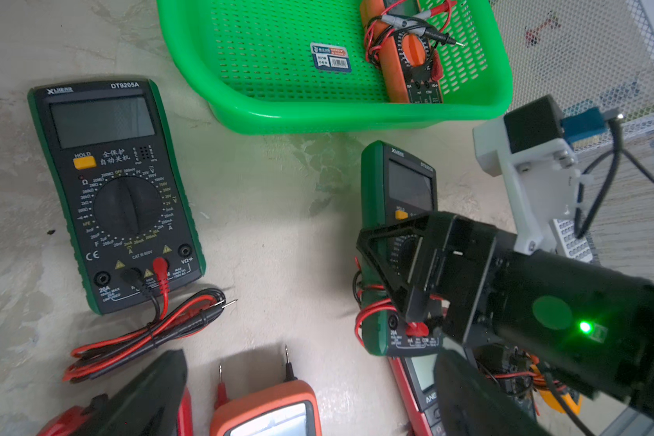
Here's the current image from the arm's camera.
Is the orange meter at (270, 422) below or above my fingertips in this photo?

below

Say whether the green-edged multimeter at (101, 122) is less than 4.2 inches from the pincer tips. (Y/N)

N

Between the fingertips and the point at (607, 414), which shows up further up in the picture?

the fingertips

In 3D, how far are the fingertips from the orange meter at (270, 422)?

approx. 5.2 inches

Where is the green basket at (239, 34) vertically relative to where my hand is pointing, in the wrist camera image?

4.8 inches up

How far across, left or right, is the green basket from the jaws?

3.1 inches left

